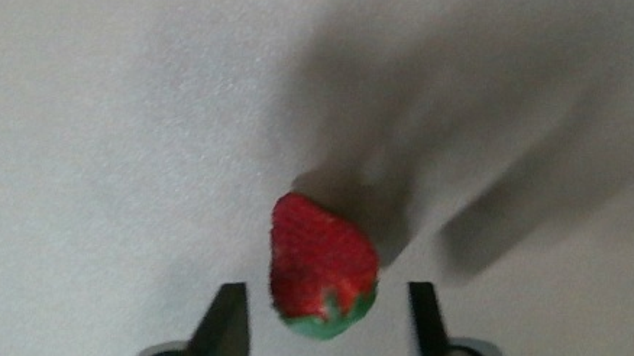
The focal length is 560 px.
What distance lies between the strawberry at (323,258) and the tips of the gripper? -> 1.0 inches
